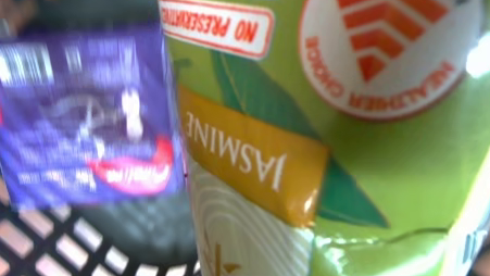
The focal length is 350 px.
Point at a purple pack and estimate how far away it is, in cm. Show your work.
Location: (75, 85)
Edge pixels: (69, 33), (87, 203)
Size in pixels = √((87 - 69)² + (203 - 33)²) = 171 px
Actual size ≈ 11.8 cm
Depth = focal length × actual size / size in pixels = 350 × 11.8 / 171 = 24.2 cm
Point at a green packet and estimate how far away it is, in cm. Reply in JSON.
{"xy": [369, 46], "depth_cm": 5.1}
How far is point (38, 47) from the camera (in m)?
0.227
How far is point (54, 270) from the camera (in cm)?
24.9
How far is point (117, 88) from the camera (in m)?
0.233
